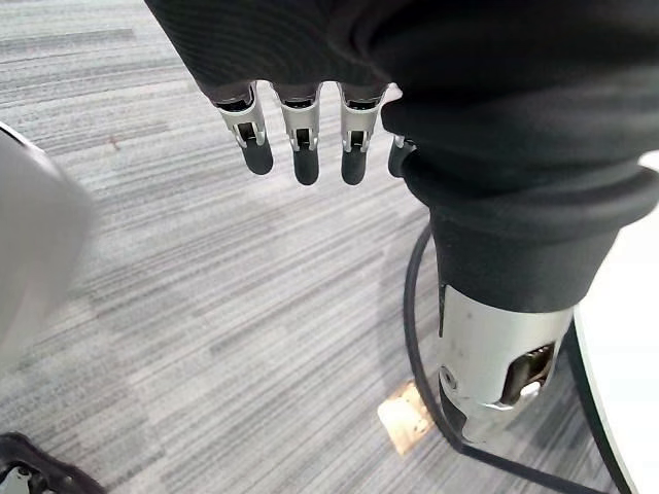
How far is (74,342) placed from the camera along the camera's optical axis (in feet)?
1.416

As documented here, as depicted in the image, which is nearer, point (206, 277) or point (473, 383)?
point (473, 383)

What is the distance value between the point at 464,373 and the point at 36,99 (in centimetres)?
71.7

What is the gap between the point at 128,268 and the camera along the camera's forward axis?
1.582 feet

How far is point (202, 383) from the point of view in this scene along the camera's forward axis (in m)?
0.486

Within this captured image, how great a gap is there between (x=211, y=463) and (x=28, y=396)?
10.15 inches

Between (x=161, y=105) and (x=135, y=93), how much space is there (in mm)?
44

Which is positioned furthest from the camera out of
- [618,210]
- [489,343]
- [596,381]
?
[596,381]

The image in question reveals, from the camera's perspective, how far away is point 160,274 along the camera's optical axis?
498 mm

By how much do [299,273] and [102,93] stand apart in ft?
1.521

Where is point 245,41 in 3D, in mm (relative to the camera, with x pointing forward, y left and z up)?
(74, 22, 51)

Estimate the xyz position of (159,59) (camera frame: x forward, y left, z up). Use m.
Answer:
(0.595, 0.342, 0.379)

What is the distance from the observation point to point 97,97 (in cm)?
53.0

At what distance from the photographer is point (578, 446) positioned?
85.3 cm

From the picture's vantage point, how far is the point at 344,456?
558mm

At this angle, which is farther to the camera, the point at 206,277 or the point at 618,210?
the point at 206,277

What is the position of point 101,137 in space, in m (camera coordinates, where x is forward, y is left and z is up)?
(0.517, 0.393, 0.199)

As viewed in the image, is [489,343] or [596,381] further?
[596,381]

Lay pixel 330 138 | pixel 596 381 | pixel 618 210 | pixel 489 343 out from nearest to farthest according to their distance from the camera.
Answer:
pixel 618 210, pixel 489 343, pixel 596 381, pixel 330 138

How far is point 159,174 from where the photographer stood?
21.32 inches

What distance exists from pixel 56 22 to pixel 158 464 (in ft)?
2.470

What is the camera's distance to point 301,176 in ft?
0.658

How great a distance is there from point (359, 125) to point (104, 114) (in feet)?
1.899
